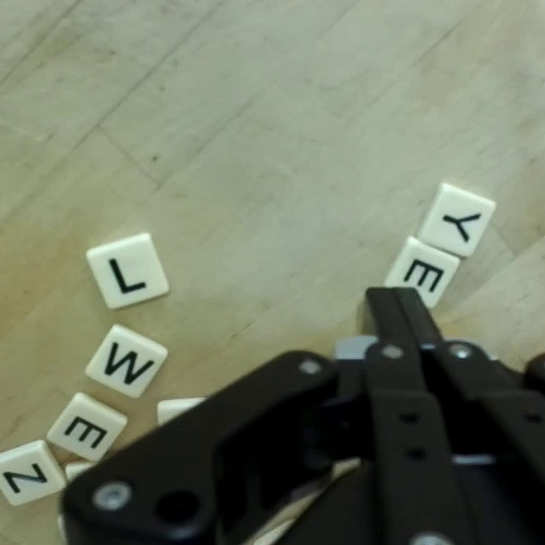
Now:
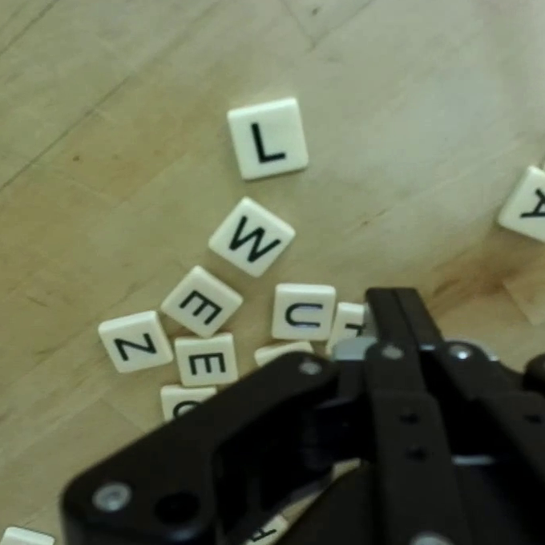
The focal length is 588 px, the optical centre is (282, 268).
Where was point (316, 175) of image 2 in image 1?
[180, 298]
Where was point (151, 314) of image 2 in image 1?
[39, 444]
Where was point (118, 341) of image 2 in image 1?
[7, 475]
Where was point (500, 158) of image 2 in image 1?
[348, 266]
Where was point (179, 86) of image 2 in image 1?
[40, 232]
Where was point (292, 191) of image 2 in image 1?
[159, 314]
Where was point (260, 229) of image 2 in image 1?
[133, 353]
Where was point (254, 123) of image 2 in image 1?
[112, 259]
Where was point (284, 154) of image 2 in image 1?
[145, 283]
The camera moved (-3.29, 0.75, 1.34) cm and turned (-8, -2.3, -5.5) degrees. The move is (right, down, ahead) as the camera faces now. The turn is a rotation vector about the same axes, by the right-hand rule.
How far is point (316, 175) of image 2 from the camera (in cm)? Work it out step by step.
Match in image 1: (180, 298)
Lens distortion: small
Corrected for the turn = (180, 298) rotated by (8, 2.3, 5.5) degrees = (205, 207)
Parallax in x = 205 − 316 = -111 px
Pixels from centre = 205 − 282 = -77 px
Depth = (focal length × move right − pixels from centre × move ahead) ÷ parallax = (588 × (-3.29) − (-77) × 1.34) ÷ (-111) = (-1934.52 − (-103.18)) ÷ (-111) = -1831.34 ÷ (-111) = 16.5 cm
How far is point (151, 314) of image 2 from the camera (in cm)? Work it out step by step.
Match in image 1: (39, 444)
Lens distortion: small
Corrected for the turn = (39, 444) rotated by (8, 2.3, 5.5) degrees = (61, 334)
Parallax in x = 61 − 151 = -90 px
Pixels from centre = 61 − 282 = -221 px
Depth = (focal length × move right − pixels from centre × move ahead) ÷ parallax = (588 × (-3.29) − (-221) × 1.34) ÷ (-90) = (-1934.52 − (-296.14)) ÷ (-90) = -1638.38 ÷ (-90) = 18.2 cm
